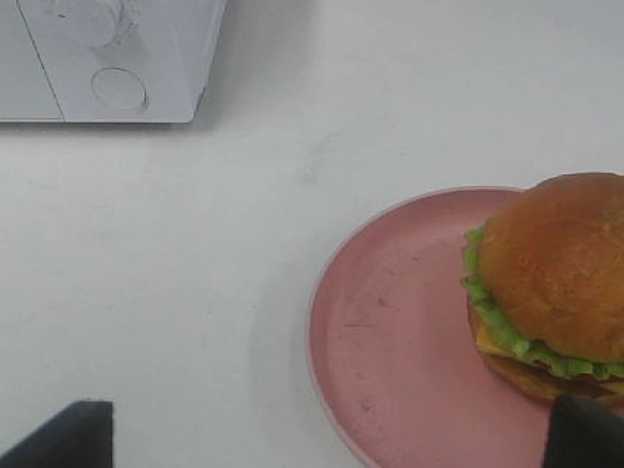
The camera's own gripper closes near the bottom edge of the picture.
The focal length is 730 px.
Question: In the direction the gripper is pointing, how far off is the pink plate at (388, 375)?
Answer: 24.6 centimetres

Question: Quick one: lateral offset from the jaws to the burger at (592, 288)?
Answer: Right: 11.9 centimetres

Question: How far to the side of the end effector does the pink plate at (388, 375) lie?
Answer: Right: 3.7 centimetres

